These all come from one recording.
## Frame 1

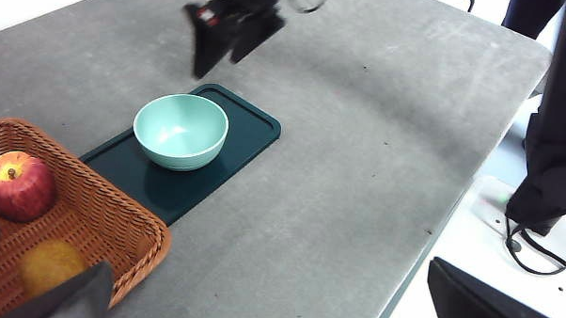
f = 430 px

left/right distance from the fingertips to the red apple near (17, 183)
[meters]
0.270 metres left

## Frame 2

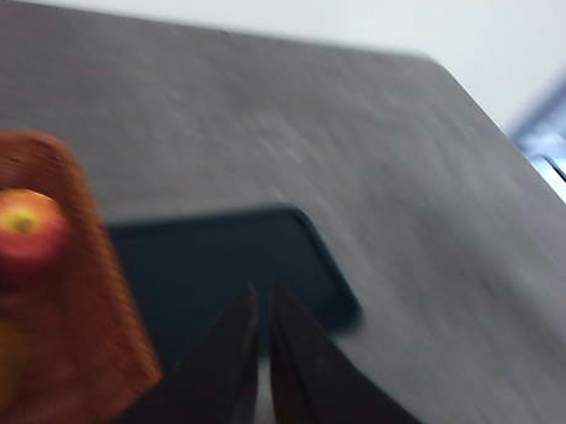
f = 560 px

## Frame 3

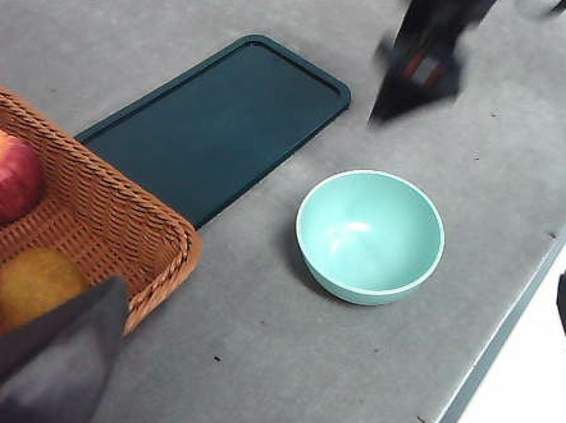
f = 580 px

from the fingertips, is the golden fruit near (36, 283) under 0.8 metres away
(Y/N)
Y

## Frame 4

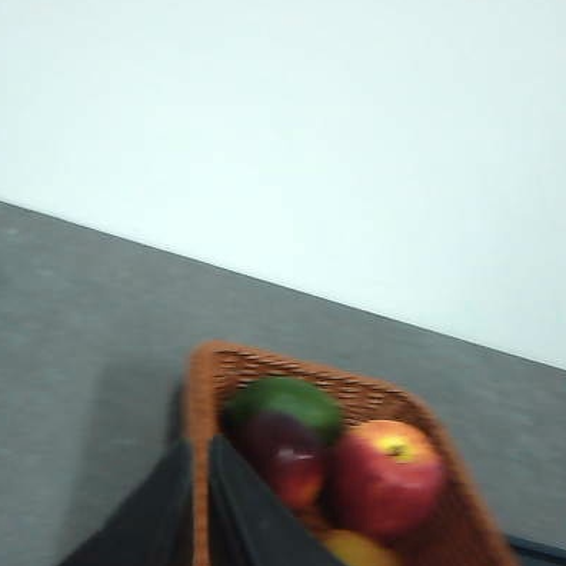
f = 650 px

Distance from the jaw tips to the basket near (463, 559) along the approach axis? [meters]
Approx. 0.207 metres

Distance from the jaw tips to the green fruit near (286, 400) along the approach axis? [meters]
Approx. 0.288 metres

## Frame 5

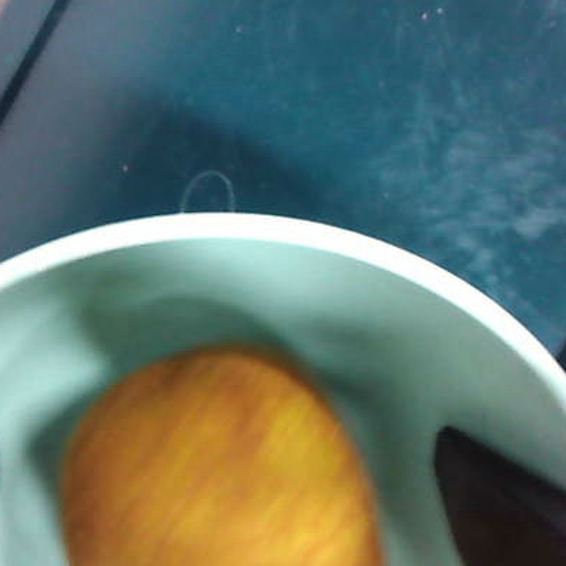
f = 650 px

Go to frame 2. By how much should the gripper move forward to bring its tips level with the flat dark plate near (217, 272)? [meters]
Approx. 0.383 metres

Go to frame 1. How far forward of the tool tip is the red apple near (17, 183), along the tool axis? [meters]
Approx. 0.314 metres

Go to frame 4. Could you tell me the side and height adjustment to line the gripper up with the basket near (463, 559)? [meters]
0.157 metres right, 0.211 metres down

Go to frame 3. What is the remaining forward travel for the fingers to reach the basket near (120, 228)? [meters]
Approx. 0.319 metres

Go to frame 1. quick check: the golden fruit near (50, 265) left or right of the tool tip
Left

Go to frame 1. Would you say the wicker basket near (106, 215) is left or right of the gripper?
Left

